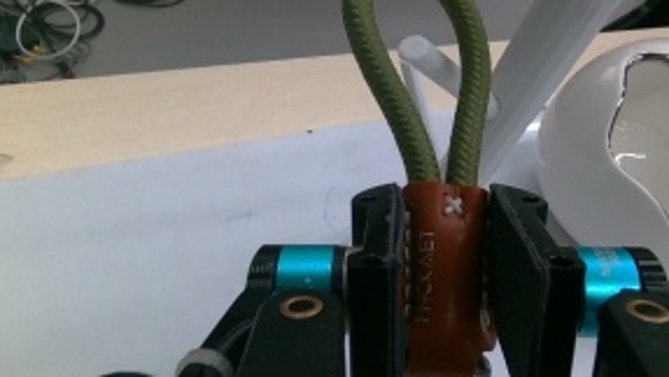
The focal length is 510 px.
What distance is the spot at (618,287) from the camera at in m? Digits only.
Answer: 0.074
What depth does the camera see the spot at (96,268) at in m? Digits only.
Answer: 0.241
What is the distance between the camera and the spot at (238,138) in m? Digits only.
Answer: 0.322
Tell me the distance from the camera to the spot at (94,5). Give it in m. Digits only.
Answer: 1.236
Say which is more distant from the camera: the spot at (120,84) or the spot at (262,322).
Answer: spot at (120,84)
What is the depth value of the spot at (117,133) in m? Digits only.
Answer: 0.306
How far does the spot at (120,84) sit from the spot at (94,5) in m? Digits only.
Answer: 1.057
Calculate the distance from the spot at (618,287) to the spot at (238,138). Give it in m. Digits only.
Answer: 0.271
